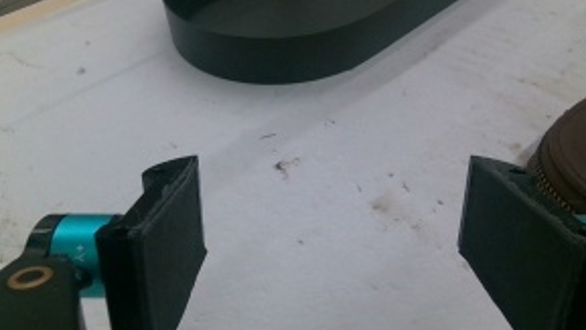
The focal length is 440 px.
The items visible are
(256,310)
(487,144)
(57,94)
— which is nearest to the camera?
(256,310)

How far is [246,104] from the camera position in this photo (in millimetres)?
246

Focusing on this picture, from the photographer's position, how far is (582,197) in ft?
0.517

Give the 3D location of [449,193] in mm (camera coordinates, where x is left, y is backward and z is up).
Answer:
(-69, -194, -13)

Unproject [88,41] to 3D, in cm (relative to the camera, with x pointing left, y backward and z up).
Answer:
(14.2, -30.7, 8.5)

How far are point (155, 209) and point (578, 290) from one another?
7.4 centimetres

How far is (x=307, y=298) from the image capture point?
0.162 m

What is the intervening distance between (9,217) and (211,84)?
125mm

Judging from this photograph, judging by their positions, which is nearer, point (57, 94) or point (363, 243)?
point (363, 243)

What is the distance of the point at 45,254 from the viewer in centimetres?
7.7

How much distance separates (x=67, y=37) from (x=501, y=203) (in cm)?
31.4

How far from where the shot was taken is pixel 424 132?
0.222m

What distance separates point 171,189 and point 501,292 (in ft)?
0.237

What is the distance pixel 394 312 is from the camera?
0.157 metres

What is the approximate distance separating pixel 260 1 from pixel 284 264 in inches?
8.86

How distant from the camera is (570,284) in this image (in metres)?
0.072

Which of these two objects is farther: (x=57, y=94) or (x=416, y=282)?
(x=57, y=94)

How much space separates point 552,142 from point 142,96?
0.211 meters

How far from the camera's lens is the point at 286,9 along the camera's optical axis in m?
0.318

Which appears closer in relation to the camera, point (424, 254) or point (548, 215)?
point (548, 215)

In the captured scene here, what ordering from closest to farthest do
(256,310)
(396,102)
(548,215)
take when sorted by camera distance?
1. (548,215)
2. (256,310)
3. (396,102)

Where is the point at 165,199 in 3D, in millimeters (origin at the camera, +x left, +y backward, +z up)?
(25, -85, -7)

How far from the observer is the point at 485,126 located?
0.732 feet
